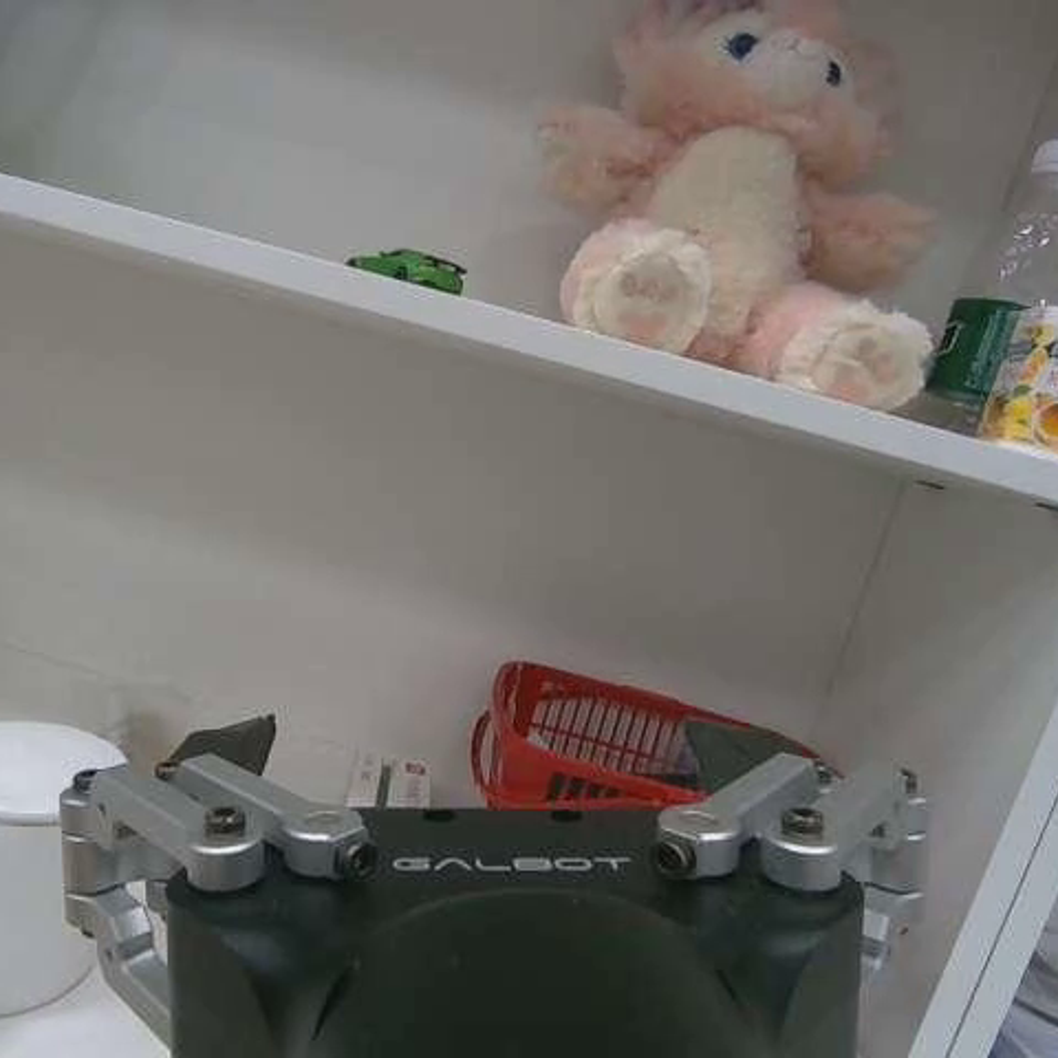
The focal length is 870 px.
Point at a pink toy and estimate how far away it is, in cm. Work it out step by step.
Location: (737, 254)
Edges: (576, 204), (907, 204)
Apparent span = 907 - 576 = 331 px
True span ≈ 19.8 cm
Distance from the camera = focal length · true span / apparent span = 870 · 19.8 / 331 = 52.0 cm
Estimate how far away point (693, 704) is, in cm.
67.8
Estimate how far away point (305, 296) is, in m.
0.424
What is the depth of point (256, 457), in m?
0.675
